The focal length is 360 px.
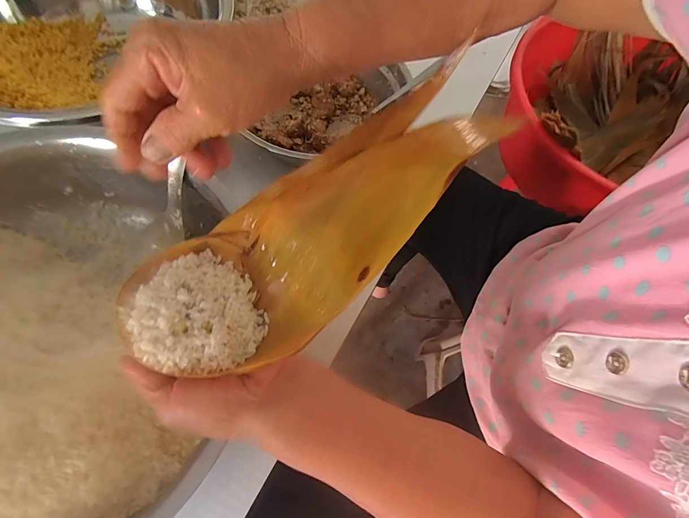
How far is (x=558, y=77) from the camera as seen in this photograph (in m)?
0.76

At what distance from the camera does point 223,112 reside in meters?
0.19

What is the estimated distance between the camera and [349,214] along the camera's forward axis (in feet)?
0.74

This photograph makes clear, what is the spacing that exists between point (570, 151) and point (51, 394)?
738mm

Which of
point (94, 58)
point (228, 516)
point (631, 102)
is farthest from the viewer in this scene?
point (631, 102)

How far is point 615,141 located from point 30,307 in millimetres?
1048

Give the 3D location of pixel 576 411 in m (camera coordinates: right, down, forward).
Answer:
(0.138, 0.091, 0.216)

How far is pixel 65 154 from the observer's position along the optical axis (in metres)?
0.36

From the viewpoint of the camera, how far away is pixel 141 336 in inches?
8.05

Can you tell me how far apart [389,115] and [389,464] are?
23.4cm

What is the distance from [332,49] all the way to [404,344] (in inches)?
32.63

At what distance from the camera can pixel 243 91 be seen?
0.19 m

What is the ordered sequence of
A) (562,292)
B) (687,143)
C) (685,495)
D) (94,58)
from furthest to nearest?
(94,58), (562,292), (687,143), (685,495)

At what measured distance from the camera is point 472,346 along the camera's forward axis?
39.4cm

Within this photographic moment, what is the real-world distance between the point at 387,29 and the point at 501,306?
284 millimetres

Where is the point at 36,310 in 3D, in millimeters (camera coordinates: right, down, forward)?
(-283, 47, 333)

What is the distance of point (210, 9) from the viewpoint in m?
0.52

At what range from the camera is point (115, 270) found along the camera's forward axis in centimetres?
40.9

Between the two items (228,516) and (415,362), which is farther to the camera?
(415,362)

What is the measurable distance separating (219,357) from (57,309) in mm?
237

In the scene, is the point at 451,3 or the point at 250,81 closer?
the point at 250,81

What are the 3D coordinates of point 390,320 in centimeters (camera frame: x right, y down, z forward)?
(12.5, 16.6, 98.1)
